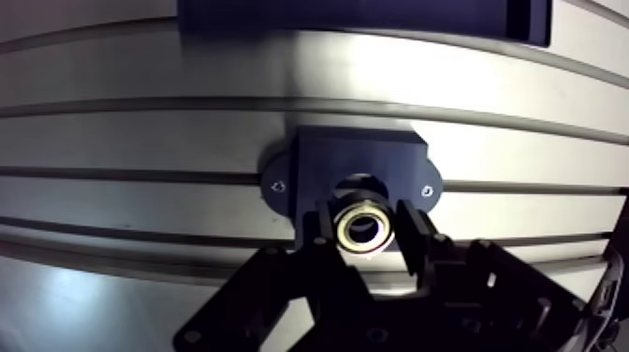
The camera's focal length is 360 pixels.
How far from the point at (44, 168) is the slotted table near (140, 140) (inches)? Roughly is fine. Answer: 4 inches.
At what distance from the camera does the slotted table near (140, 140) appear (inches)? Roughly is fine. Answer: 9 inches.
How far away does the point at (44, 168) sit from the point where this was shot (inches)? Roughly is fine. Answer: 9 inches.
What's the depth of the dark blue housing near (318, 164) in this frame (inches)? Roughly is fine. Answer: 8 inches.
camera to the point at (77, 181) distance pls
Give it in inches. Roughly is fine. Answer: 9 inches.
